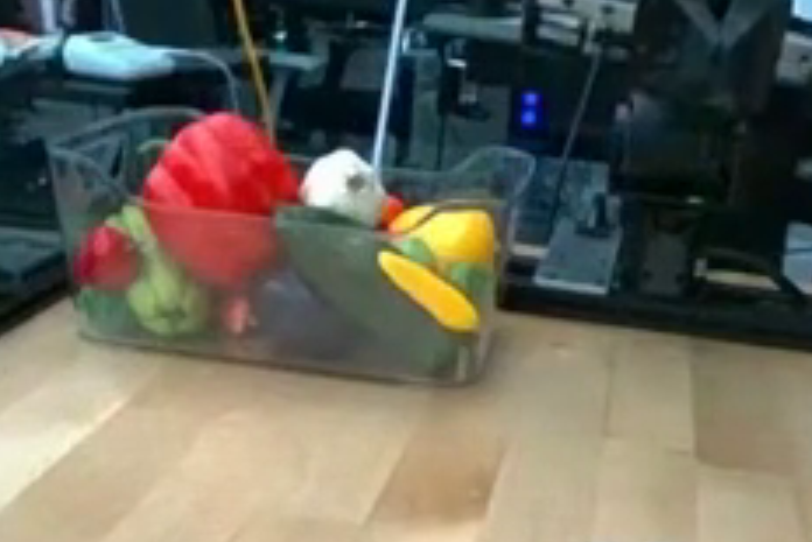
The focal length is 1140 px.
Work out how far the red toy pepper at (222, 173) is from the camera's viewpoint. I need it in centimeters. Tell me briefly. The z-distance from the camera to the red toy pepper at (222, 173) is 60.9 centimetres.
Quick check: width of the red toy pepper at (222, 173) in centimeters? Tell me briefly. Measured across, the red toy pepper at (222, 173) comes to 8.3 centimetres.
